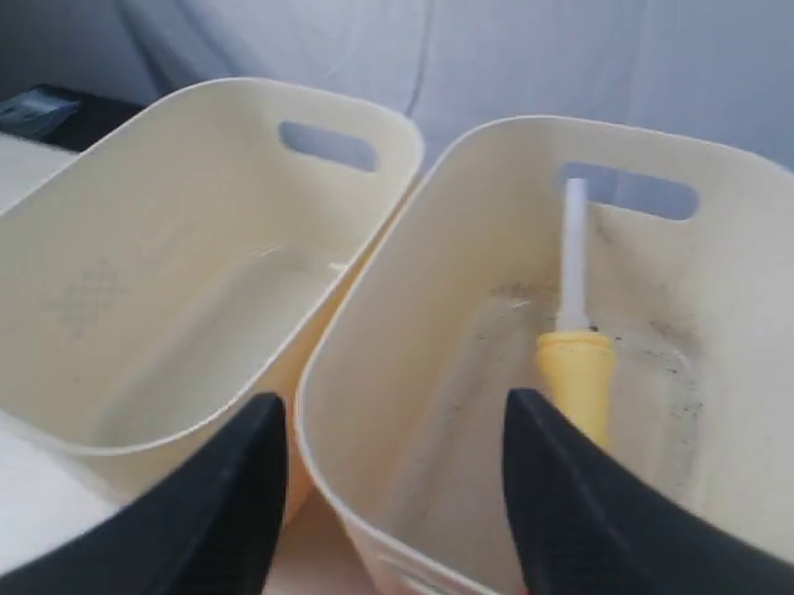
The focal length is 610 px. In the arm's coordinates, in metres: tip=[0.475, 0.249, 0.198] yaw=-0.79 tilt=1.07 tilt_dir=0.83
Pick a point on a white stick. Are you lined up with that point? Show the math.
White stick: at (572, 316)
Spot straight below the gripper: (409, 555)
Gap right in the picture ≈ 0.082 m
Gap up in the picture ≈ 0.134 m
Picture right, in the arm's axes = (cos(yaw), sin(yaw)) = (cos(-0.79), sin(-0.79)) = (0.704, -0.710)
Picture up, in the arm's axes = (-sin(yaw), cos(yaw)) = (0.710, 0.704)
Move = gap right × picture right + gap up × picture up = 0.082 × (0.704, -0.710) + 0.134 × (0.710, 0.704) = (0.153, 0.036) m
New position = tip + move = (0.475, 0.249) + (0.153, 0.036) = (0.628, 0.285) m
Length of the move = √(0.153² + 0.036²) = 0.157 m
Lined up (within 0.02 m)? 0.157 ≥ 0.02, so no
